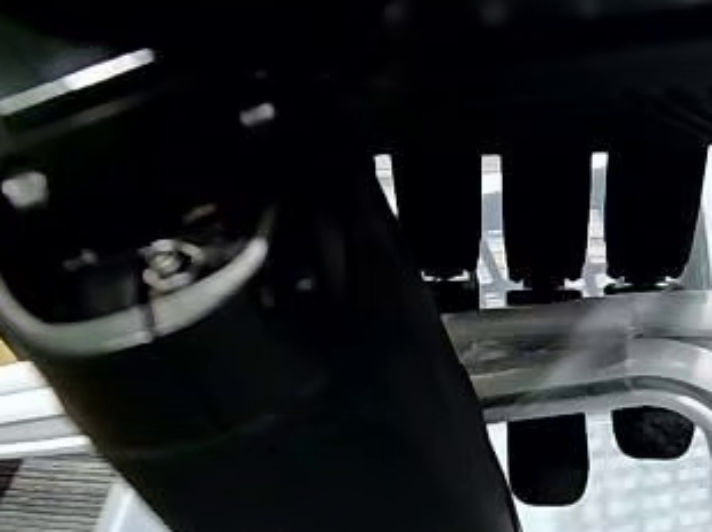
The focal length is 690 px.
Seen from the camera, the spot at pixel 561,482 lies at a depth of 119 mm.
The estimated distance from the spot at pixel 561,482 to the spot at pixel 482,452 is 55 mm.
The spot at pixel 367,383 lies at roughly 61 mm from the camera.
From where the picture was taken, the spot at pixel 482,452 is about 74 mm away.
